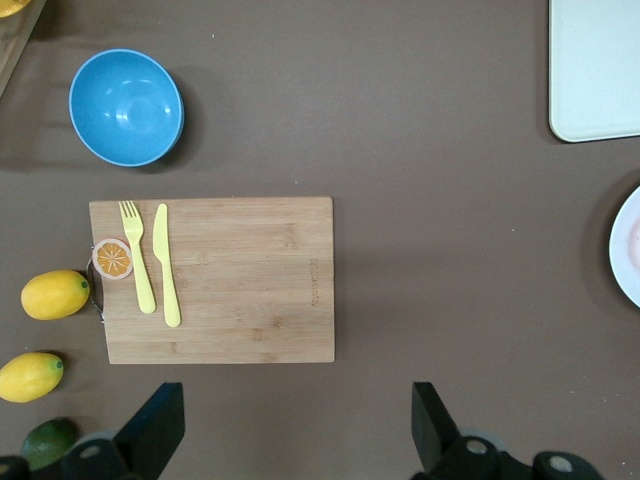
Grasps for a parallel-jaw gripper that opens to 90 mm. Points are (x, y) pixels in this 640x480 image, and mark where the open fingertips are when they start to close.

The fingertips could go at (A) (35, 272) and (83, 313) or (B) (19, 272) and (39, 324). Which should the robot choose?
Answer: A

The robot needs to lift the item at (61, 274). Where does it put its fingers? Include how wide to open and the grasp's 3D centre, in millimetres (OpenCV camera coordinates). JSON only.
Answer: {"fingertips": [[45, 265], [77, 319]], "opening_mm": 85, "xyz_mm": [-358, 66, 526]}

